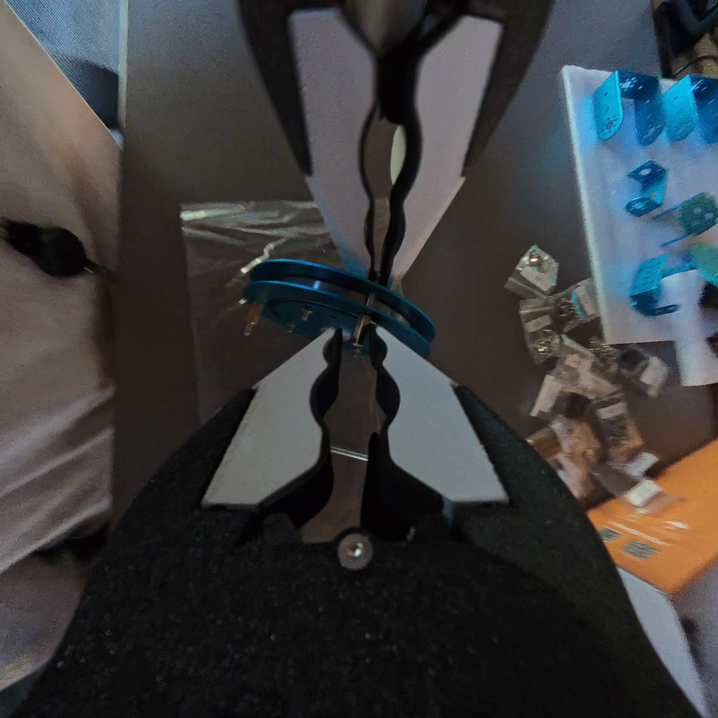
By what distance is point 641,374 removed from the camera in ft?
1.024

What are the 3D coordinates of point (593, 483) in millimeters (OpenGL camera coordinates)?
(225, -120, -290)

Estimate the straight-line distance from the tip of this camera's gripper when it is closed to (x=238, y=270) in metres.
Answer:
0.145

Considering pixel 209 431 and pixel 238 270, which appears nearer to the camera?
pixel 209 431

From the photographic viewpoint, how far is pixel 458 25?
0.092 m

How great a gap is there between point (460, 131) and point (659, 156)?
0.417 m

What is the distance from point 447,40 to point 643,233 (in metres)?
0.371

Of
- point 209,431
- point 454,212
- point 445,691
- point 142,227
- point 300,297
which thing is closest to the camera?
point 445,691

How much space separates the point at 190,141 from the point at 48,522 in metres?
0.312

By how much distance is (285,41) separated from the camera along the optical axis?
9.0 centimetres

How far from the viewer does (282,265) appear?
0.463 feet

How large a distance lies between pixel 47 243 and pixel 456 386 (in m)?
0.234

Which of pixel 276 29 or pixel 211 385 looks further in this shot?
pixel 211 385

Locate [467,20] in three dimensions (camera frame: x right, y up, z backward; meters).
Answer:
(0.033, 0.103, -0.091)

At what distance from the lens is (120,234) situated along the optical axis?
22.9 centimetres

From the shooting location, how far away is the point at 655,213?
336 mm

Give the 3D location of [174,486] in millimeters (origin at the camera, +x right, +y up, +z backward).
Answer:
(-40, -28, -66)

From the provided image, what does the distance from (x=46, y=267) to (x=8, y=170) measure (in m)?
0.049

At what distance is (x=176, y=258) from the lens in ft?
0.772

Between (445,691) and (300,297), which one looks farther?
(300,297)

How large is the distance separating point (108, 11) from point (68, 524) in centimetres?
158.1

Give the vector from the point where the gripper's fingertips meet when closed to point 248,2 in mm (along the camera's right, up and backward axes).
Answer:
(-30, 85, 68)

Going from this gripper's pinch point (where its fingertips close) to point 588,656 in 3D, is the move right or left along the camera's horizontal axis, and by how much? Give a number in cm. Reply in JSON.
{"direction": "right", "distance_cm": 3.2}

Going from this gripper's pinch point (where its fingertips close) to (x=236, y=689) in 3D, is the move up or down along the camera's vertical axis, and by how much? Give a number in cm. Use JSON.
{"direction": "down", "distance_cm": 5.7}

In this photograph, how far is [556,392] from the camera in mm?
286

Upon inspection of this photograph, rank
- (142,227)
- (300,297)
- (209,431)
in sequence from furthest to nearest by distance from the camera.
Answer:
(142,227) → (300,297) → (209,431)

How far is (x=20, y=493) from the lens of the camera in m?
0.189
